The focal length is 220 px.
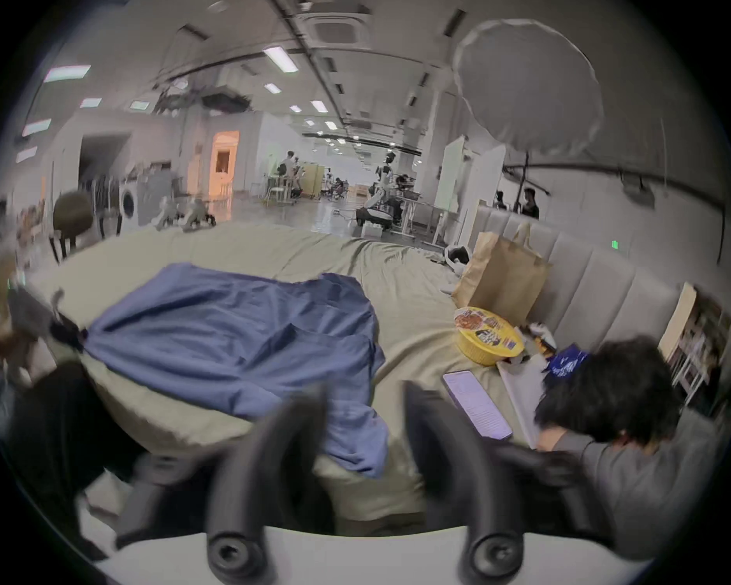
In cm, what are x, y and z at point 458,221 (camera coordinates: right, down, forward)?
(166.4, -126.3, 360.8)

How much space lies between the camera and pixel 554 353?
478mm

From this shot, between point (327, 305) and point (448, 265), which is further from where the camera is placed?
point (448, 265)

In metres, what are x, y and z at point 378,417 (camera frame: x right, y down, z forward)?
(0.019, 0.176, 0.279)

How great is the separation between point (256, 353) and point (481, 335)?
446 mm

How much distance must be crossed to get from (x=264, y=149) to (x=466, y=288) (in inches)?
301.56

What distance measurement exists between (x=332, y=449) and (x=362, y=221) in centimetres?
417.7

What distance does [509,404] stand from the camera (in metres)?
0.332

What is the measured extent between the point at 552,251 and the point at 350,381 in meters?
0.756

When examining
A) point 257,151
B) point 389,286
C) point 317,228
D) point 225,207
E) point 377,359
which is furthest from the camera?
point 257,151

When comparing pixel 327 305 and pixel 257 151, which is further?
pixel 257 151

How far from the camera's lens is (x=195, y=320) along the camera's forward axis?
13.98 inches

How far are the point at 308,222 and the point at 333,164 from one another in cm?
386.2

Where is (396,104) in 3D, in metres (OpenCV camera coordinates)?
(1.031, -6.283, 5.624)

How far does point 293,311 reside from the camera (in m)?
0.453

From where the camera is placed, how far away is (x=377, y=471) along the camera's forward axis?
0.675 feet

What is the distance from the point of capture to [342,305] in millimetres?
520

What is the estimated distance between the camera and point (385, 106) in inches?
225.01

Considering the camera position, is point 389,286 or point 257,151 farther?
point 257,151

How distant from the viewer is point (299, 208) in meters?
5.194

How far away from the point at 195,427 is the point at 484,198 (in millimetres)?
3384

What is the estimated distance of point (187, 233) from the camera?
80.8 cm

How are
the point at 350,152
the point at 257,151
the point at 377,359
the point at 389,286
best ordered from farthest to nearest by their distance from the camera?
the point at 350,152 > the point at 257,151 > the point at 389,286 > the point at 377,359
